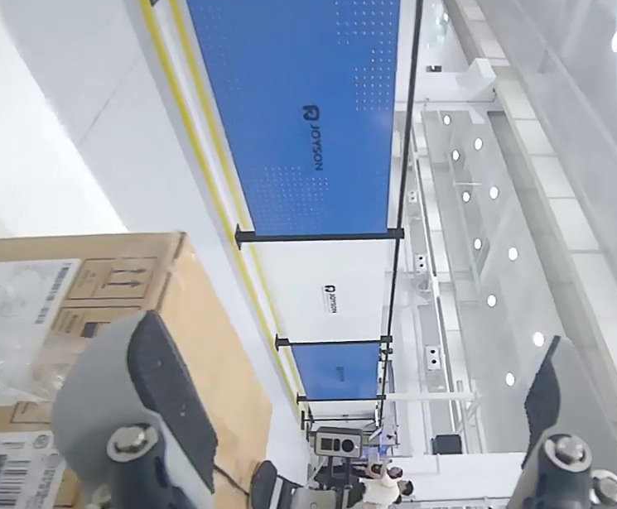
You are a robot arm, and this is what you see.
Query: Is the spot at pixel column 177, row 463 at less than 4 centimeters from the camera?
Result: No.
Query: How far into the scene is the spot at pixel column 411, row 18, counting from the camera? Answer in cm.
Result: 188
Query: How far does the spot at pixel column 337, row 364 lie from the point of view of this shot? Answer in cm.
Result: 389
Query: What is the depth value of the spot at pixel column 175, row 236? Answer in cm.
Result: 28
Query: What's the camera depth reading for the spot at pixel column 406, row 60? Answer in cm.
Result: 198
Query: Estimate how far the spot at pixel column 337, row 364 lies from the spot at pixel column 175, row 236 in the physical scene. Answer in cm.
Result: 379
Query: how far away is the spot at pixel column 319, row 100 from the camera in this shot
Answer in cm.
Result: 213
Query: Looking at this photo, what's the depth of the spot at pixel column 397, row 197? Answer in cm.
Result: 258
